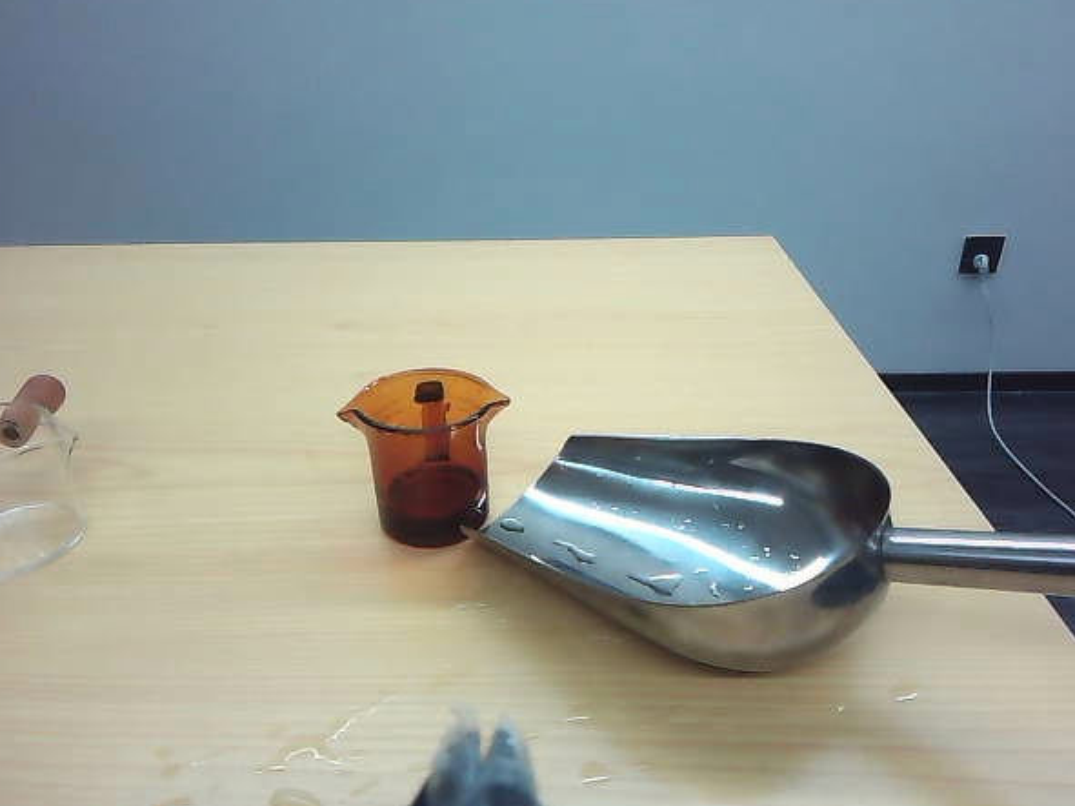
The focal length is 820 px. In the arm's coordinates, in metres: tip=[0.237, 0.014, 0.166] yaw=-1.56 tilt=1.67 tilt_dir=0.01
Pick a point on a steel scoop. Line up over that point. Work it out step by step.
Steel scoop: at (717, 544)
Going straight down, the gripper lands: below the image
Error right in the image ~ 0.064 m
Error up in the image ~ 0.207 m
Image right, in the arm's axes = (cos(yaw), sin(yaw)) = (cos(-1.56), sin(-1.56)) = (0.011, -1.000)
Image up, in the arm's axes = (-sin(yaw), cos(yaw)) = (1.000, 0.011)
Move = error right * image right + error up * image up = 0.064 * (0.011, -1.000) + 0.207 * (1.000, 0.011) = (0.208, -0.062) m
Target = tip + move = (0.237, 0.014) + (0.208, -0.062) = (0.445, -0.048) m
Distance to move = sqrt(0.208**2 + (-0.062)**2) = 0.217 m
Lined up already (within 0.02 m)? 0.217 >= 0.02, so no
